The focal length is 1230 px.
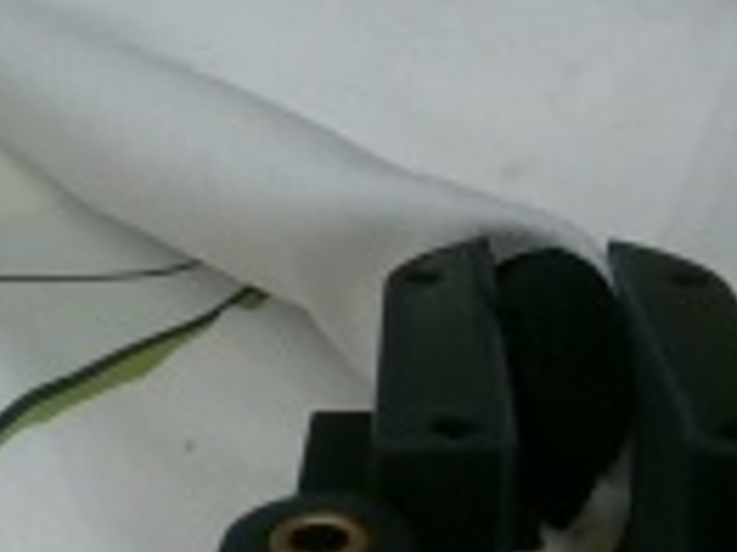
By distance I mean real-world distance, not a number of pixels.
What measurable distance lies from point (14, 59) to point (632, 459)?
12.9cm

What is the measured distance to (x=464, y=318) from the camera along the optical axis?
92mm

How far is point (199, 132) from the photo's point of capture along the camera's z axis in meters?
0.16

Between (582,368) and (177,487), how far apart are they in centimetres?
8.5

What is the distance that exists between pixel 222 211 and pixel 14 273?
0.172ft

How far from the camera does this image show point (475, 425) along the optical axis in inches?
3.01

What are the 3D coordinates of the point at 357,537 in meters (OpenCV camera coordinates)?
(-0.001, 0.015, 0.071)

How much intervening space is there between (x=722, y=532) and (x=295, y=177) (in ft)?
0.27

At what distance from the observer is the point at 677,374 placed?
8.1 cm

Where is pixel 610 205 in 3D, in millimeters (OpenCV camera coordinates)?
(31, -9, 155)

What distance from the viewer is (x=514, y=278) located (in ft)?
0.34

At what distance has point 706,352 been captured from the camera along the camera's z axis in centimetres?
8.5

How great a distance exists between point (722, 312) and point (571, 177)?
7.1cm

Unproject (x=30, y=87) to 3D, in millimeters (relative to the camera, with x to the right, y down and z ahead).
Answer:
(-49, -28, 183)

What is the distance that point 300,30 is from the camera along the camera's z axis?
0.18 m

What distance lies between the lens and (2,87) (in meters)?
0.19

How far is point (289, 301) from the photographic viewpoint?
16.4 cm
